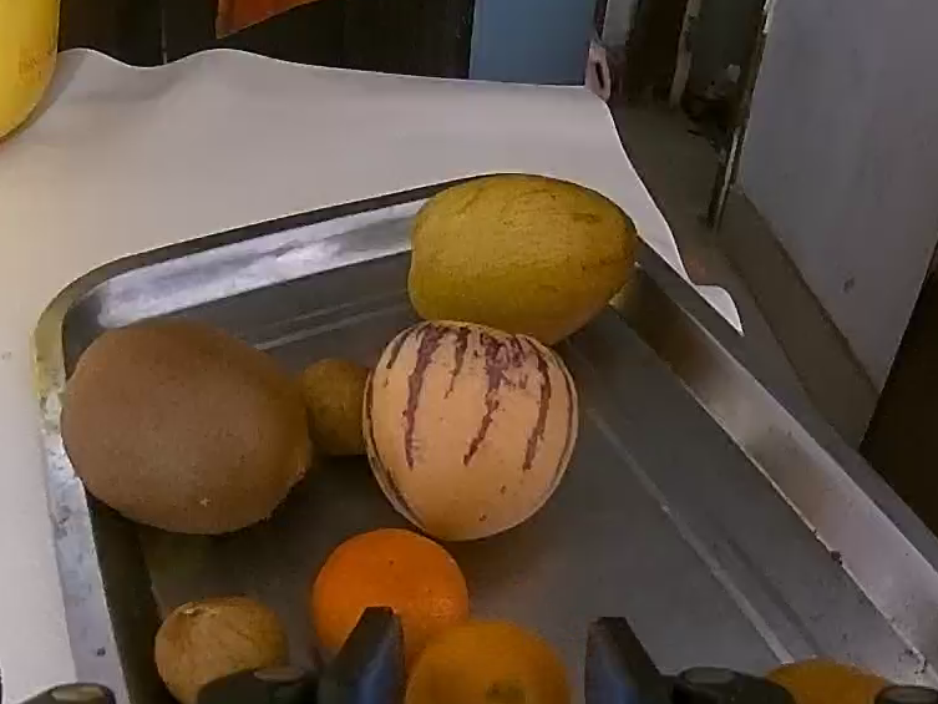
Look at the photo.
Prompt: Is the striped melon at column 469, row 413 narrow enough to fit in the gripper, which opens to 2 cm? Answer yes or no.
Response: No

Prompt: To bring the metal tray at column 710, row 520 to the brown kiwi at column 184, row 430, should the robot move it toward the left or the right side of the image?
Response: left

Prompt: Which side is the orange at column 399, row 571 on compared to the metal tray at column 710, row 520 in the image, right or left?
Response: left

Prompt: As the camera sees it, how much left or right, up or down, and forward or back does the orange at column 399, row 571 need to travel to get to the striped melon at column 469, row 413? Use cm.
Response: right: 1.4, then up: 3.3, then forward: 1.3

